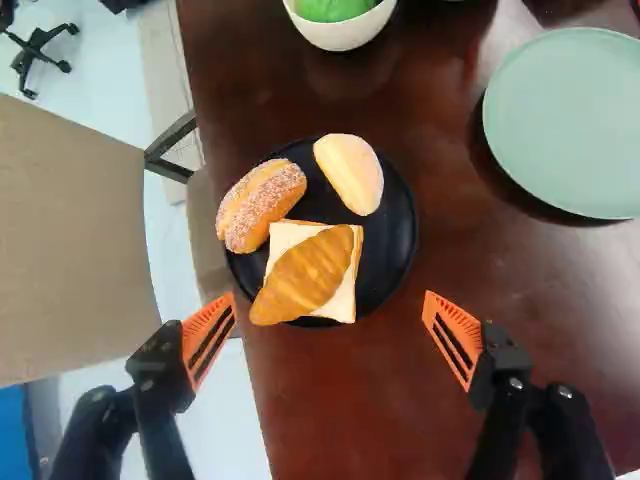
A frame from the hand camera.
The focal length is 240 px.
what's the camera-frame offset from the smooth pale bun seen at (345, 157) to the black plate seen at (390, 244) (left/right, up/down, forward/back)?

Right 5.8 cm, down 9.8 cm, forward 2.7 cm.

Is the smooth pale bun too wide to go between the gripper's fingers at their full opening of 2.9 cm? Write 1 for yes and 0 for no.

1

